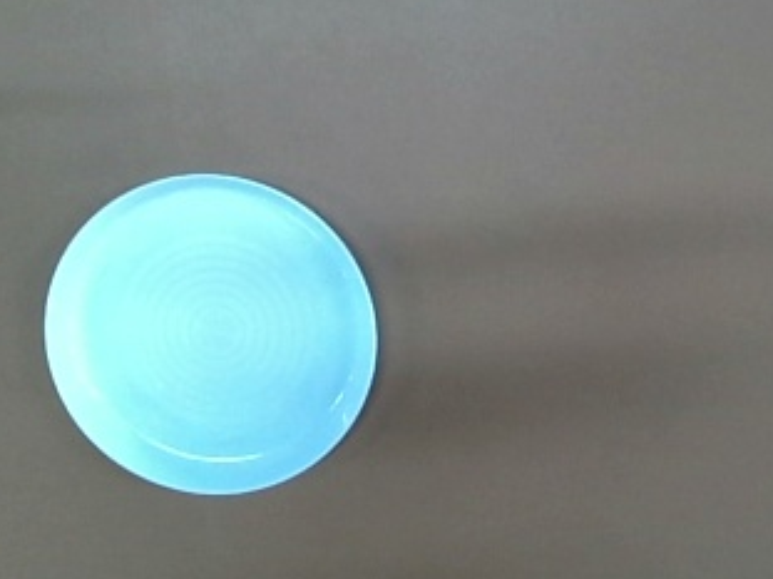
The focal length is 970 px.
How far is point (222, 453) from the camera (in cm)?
55.8
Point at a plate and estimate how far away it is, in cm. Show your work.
Pixel: (207, 309)
Edge pixels: (45, 334), (376, 334)
Apparent size = 376 - 45 = 331 px
Actual size: about 18.7 cm
Distance = focal length * actual size / apparent size = 970 * 18.7 / 331 = 54.8 cm
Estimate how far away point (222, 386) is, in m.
0.554
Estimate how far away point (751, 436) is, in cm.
56.3
